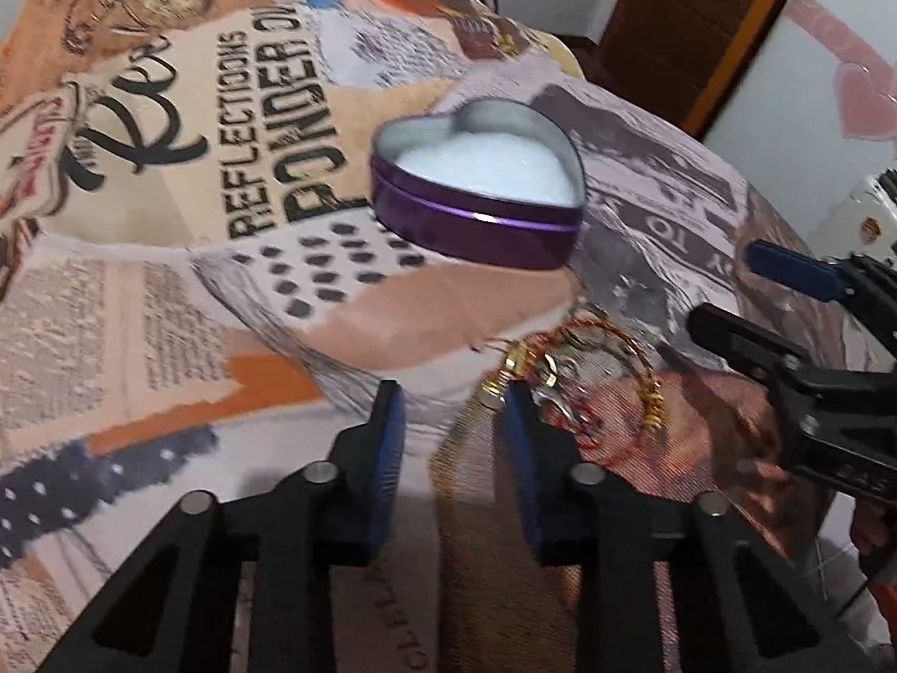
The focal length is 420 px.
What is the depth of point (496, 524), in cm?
10.9
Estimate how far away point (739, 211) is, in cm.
25.1
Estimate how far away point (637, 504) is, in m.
0.07
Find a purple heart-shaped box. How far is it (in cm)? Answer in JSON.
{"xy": [453, 222], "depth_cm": 17.1}
